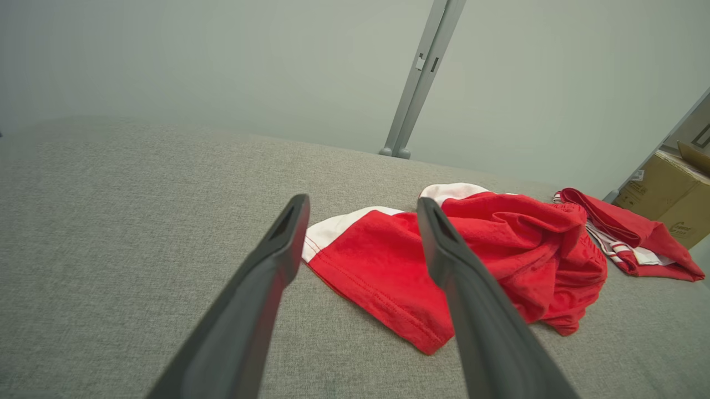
the spot at 281,198 depth value - 271 millimeters
the spot at 364,228 depth - 228 millimeters
the spot at 567,96 / the wall at 167,66 distance - 918 millimeters
